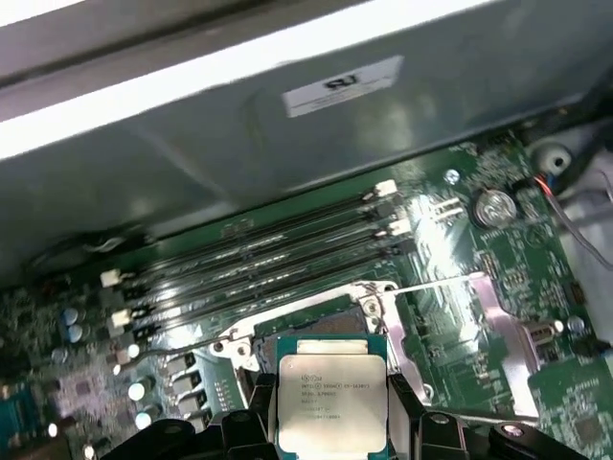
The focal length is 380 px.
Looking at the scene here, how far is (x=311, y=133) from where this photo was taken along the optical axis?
0.126 metres

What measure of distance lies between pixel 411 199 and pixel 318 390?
0.110 metres

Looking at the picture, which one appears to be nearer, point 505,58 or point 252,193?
point 505,58

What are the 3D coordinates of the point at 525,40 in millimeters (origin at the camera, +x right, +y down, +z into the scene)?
(63, -56, 108)

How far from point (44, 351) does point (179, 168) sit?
0.151 metres

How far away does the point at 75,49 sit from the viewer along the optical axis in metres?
0.054

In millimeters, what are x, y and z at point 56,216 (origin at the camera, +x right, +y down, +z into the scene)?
(-87, -7, 132)

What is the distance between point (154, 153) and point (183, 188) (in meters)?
0.038

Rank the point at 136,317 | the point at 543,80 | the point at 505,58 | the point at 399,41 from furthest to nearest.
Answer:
the point at 136,317 → the point at 543,80 → the point at 505,58 → the point at 399,41

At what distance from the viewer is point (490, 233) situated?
0.202 meters

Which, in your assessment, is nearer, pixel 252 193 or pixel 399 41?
pixel 399 41

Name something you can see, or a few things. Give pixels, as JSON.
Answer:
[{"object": "cpu cover", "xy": [504, 321]}]

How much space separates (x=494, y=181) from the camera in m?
0.205

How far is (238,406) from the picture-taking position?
19.5 cm

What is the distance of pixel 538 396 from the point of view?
0.640 ft

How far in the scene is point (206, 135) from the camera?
4.00 inches

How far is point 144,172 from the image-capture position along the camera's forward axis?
4.57 inches

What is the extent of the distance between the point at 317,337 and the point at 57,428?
5.63 inches
